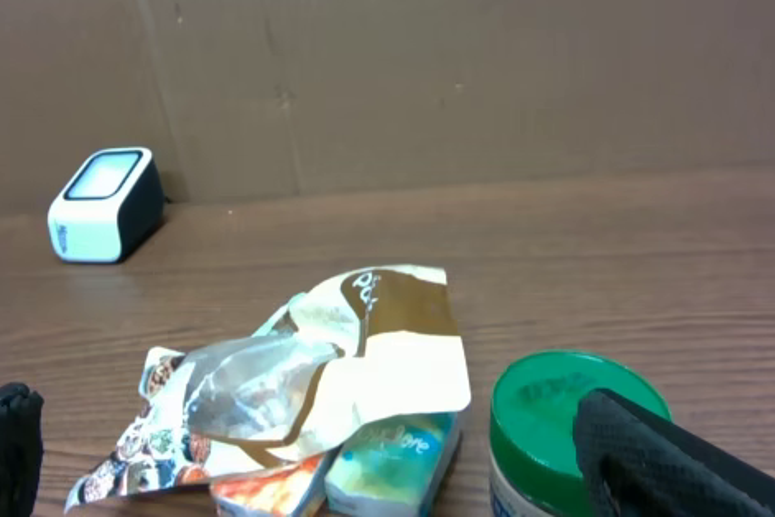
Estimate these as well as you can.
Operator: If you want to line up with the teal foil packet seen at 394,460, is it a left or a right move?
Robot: right
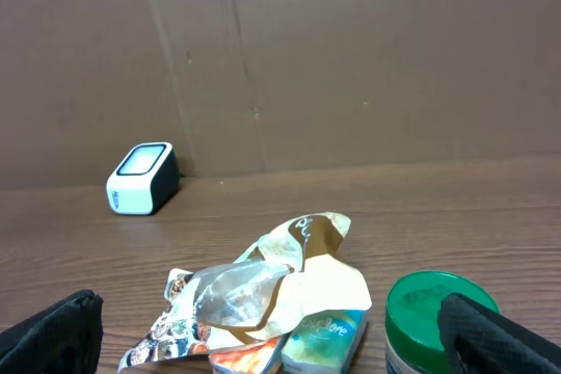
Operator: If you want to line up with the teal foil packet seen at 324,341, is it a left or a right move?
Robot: right
